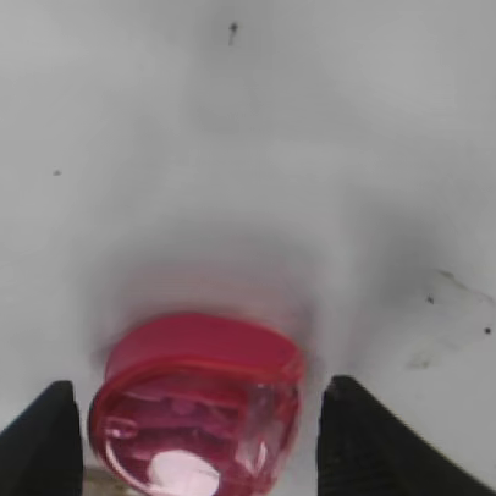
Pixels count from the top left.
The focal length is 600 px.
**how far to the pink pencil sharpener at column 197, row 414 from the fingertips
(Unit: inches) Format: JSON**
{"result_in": 0.2}

